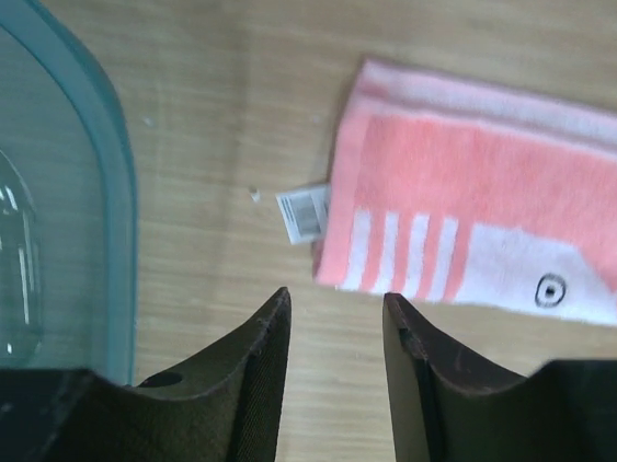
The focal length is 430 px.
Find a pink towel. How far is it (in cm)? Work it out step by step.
Position in the image: (486, 195)
Edge pixels: (504, 307), (532, 95)
Apparent size = √((532 - 504)² + (307 - 95)²) = 214 px
True size ≈ 12.5 cm
Distance from the camera = focal length × true size / apparent size = 430 × 12.5 / 214 = 25.1 cm
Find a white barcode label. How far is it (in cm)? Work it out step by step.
Position in the image: (303, 206)
Edge pixels: (302, 188), (313, 240)
Apparent size = √((313 - 302)² + (240 - 188)²) = 53 px
True size ≈ 3.1 cm
Distance from the camera = focal length × true size / apparent size = 430 × 3.1 / 53 = 25.2 cm
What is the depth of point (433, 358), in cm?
8.7
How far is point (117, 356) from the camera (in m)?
0.286
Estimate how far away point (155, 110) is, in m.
0.208
